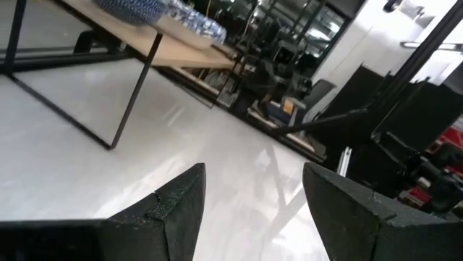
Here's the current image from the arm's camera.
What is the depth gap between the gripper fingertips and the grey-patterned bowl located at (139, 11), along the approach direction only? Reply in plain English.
Estimated 267mm.
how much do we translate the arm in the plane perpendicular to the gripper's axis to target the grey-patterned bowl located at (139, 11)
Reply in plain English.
144mm left and 104mm up to line up with the grey-patterned bowl located at (139, 11).
